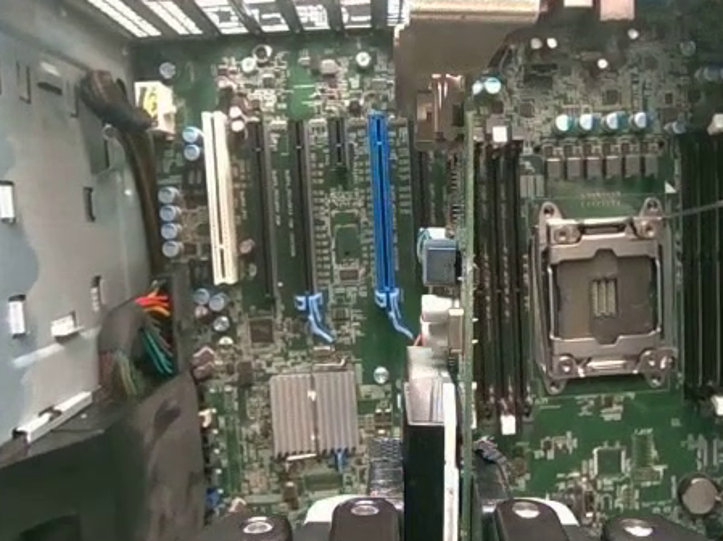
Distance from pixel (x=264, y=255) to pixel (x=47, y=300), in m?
I get 0.114 m.

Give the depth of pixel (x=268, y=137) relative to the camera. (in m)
Looks like 0.327 m.

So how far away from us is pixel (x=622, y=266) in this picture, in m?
Estimated at 0.328 m.

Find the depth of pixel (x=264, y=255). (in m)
Looks like 0.331 m.

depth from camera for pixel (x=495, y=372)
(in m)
Looks like 0.333 m.

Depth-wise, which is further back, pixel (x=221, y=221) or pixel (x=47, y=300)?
My answer is pixel (x=221, y=221).

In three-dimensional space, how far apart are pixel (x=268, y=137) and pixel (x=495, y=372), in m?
About 0.170 m.

